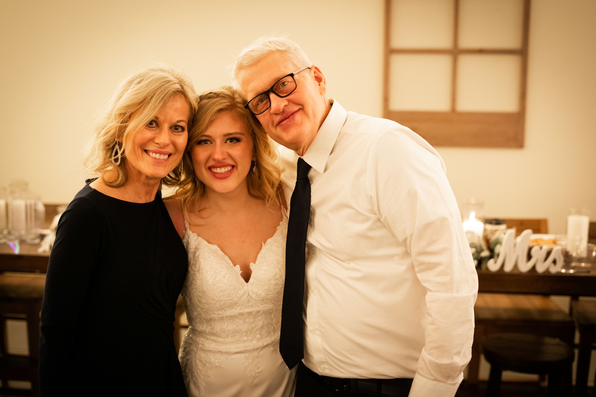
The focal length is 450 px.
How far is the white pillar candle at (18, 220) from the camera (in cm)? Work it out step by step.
Edge pixels: (17, 198), (17, 236)
Physical size ≈ 24.4 cm
Apparent size = 236 − 198 = 38 px
Distance from the camera = focal length × physical size ÷ apparent size = 450 × 24.4 ÷ 38 = 288.9 cm
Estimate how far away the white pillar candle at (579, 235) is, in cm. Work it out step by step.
Edge pixels: (578, 213), (575, 256)
Physical size ≈ 26.2 cm
Apparent size = √((578 − 575)² + (256 − 213)²) = 43 px
Distance from the camera = focal length × physical size ÷ apparent size = 450 × 26.2 ÷ 43 = 274.2 cm
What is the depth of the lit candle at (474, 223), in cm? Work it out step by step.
Edge pixels: (471, 211), (482, 239)
Physical size ≈ 17.3 cm
Apparent size = √((482 − 471)² + (239 − 211)²) = 30 px
Distance from the camera = focal length × physical size ÷ apparent size = 450 × 17.3 ÷ 30 = 259.5 cm
